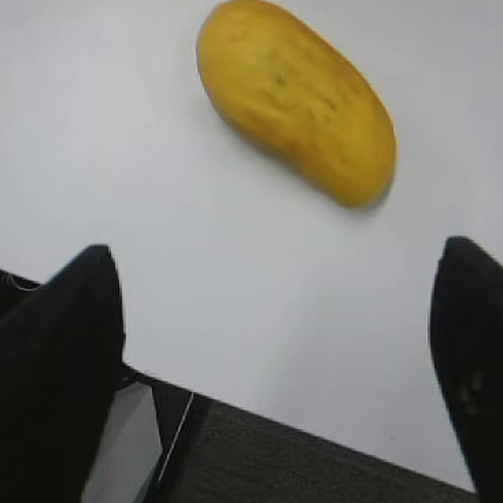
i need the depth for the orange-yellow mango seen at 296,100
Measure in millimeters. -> About 295 mm
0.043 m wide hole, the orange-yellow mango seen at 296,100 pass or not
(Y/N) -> N
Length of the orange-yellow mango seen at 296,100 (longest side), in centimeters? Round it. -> About 11 cm
